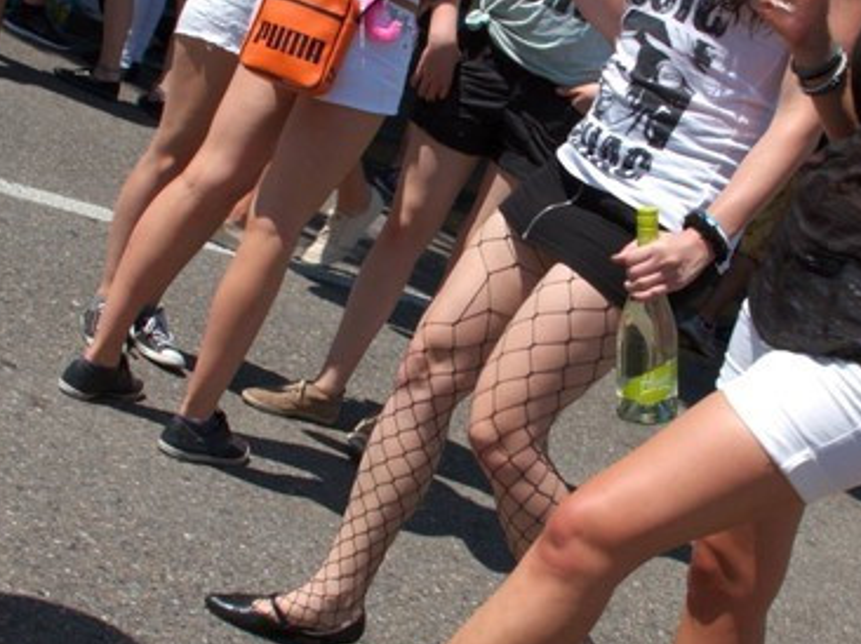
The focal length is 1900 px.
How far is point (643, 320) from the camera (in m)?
3.234
